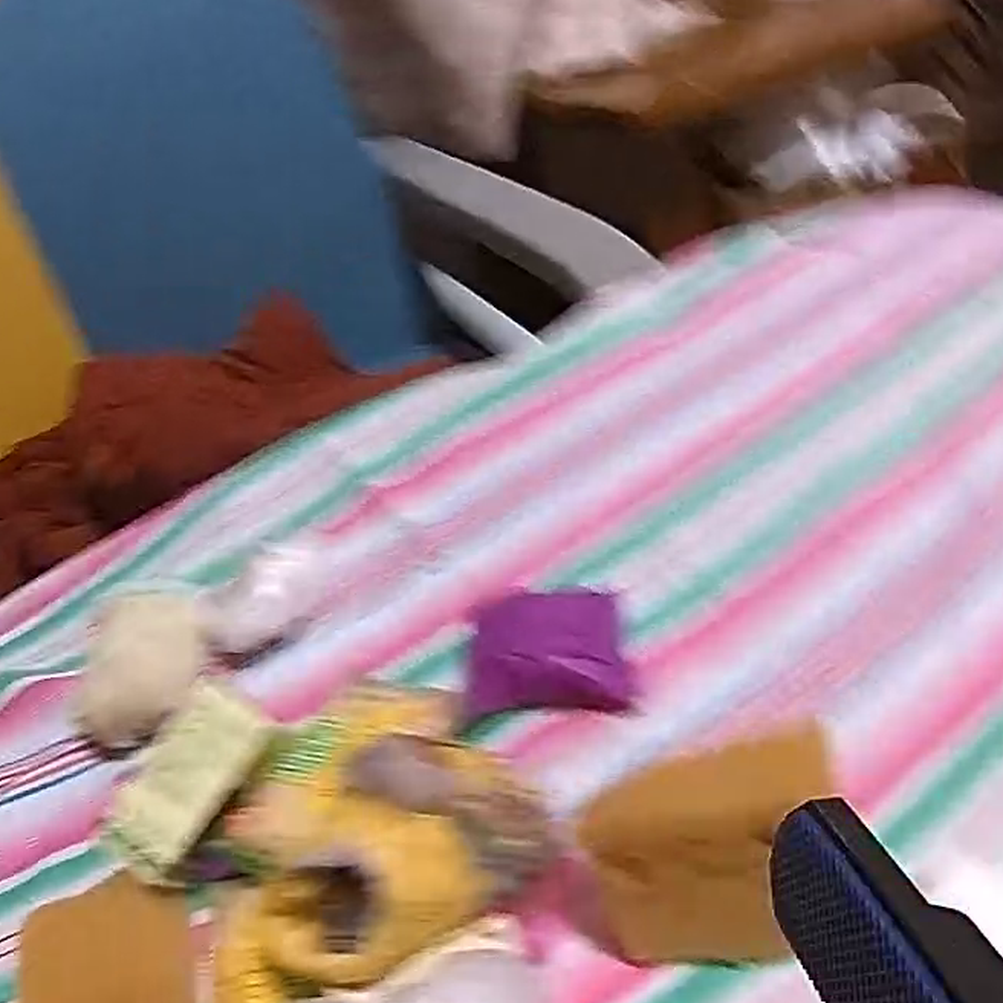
The purple pouch is approximately 2.3 inches in width.
Along the camera's viewing axis, the striped cloth is 13.7 inches out.
The distance from the camera to the purple pouch comes out to 13.0 inches.
The distance from the striped cloth near column 954, row 479 to the purple pouch near column 546, row 652 is 7.8 inches.
